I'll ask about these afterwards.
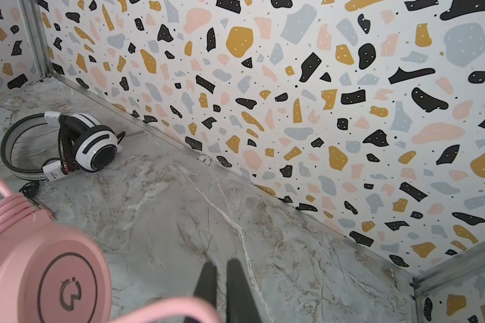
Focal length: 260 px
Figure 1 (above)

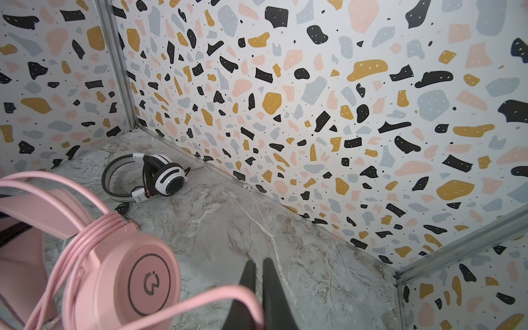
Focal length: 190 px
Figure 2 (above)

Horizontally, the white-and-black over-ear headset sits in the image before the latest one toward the left.
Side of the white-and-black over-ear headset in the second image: left.
